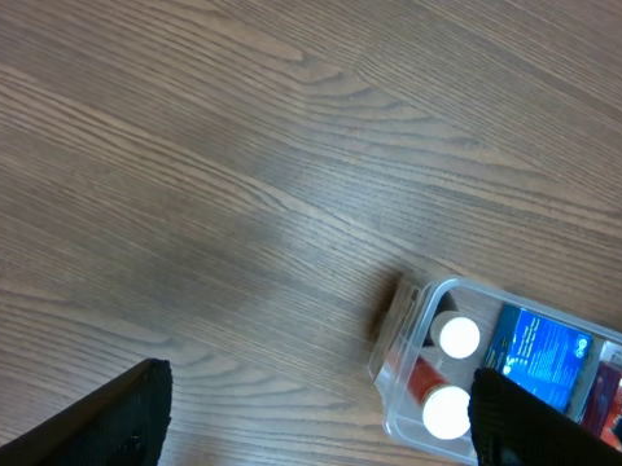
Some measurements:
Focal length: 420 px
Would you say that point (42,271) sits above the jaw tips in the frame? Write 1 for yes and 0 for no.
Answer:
1
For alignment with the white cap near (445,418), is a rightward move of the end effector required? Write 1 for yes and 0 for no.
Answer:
1
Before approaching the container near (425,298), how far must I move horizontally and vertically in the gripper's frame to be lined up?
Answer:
right: 7.9 centimeters / down: 10.8 centimeters
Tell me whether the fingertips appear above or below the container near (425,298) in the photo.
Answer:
below
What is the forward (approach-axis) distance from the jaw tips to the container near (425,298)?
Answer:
roughly 18.9 centimeters
